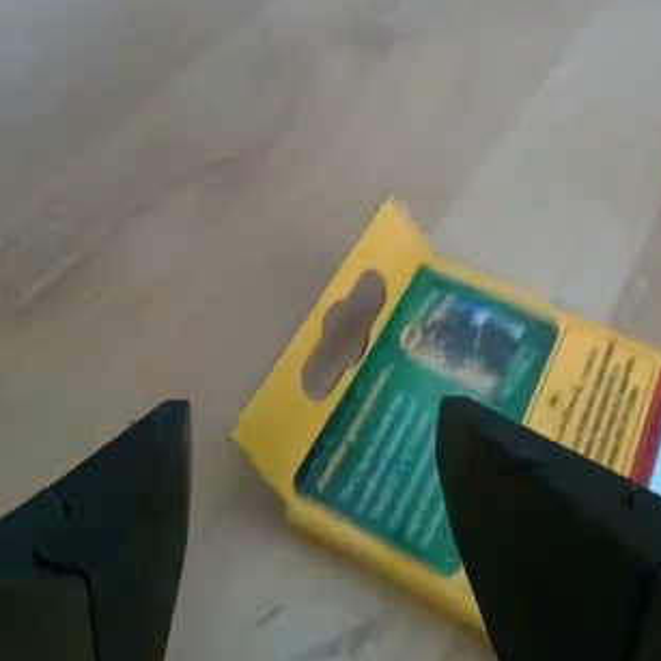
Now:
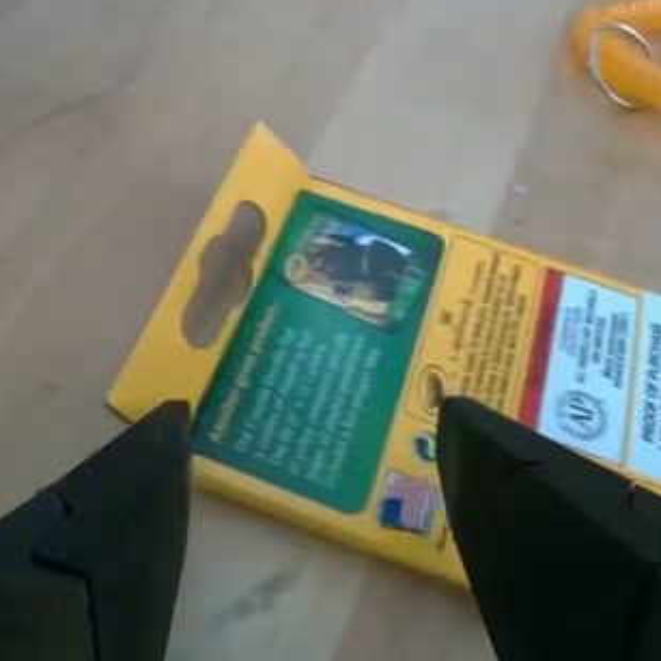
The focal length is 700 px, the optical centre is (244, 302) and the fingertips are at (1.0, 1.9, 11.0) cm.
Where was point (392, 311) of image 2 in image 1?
[501, 387]
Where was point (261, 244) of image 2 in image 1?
[380, 312]
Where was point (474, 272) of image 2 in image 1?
[587, 359]
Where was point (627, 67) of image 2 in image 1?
out of view
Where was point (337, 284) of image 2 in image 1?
[448, 356]
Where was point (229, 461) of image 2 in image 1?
[331, 511]
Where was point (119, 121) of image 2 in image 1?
[259, 183]
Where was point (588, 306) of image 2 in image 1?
out of view
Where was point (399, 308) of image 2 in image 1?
[507, 386]
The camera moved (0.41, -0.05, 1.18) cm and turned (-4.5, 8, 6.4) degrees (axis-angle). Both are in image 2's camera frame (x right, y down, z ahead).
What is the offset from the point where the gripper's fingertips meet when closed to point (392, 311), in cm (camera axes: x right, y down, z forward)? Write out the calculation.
In image 1: (501, 387)
Lens distortion: small
Without the rotation = (501, 387) rotated by (4.5, -8, -6.4) degrees = (398, 307)
Shift in x = 398 − 392 = 6 px, too small to triangulate
Estimated depth ≈ 13.7 cm
Right of the camera = (x − centre x) × depth ÷ focal length = (392 − 244) × 13.7 ÷ 700 = 2.9 cm
Down from the camera = (y − centre y) × depth ÷ focal length = (311 − 302) × 13.7 ÷ 700 = 0.2 cm
Offset = (right, down, depth) − fingertips = (2.9, 0.2, 13.7) − (1.0, 1.9, 11.0) = (1.9, -1.7, 2.7) cm
Between the fingers? no
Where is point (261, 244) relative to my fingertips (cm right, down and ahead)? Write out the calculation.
In image 1: (380, 312)
Lens distortion: small
Without the rotation = (380, 312) rotated by (4.5, -8, -6.4) degrees = (278, 248)
Shift in x = 278 − 261 = 17 px
Pixels from centre = 278 − 244 = 34 px
Depth = (focal length × move right − pixels from centre × move ahead) ÷ shift = (700 × 0.41 − 34 × 1.18) ÷ 17 = (287 − 40.12) ÷ 17 = 246.88 ÷ 17 = 14.5 cm
Right of the camera = (x − centre x) × depth ÷ focal length = (261 − 244) × 14.5 ÷ 700 = 0.4 cm
Down from the camera = (y − centre y) × depth ÷ focal length = (244 − 302) × 14.5 ÷ 700 = -1.2 cm
Offset = (right, down, depth) − fingertips = (0.4, -1.2, 14.5) − (1.0, 1.9, 11.0) = (-0.6, -3.1, 3.5) cm
Between the fingers? no
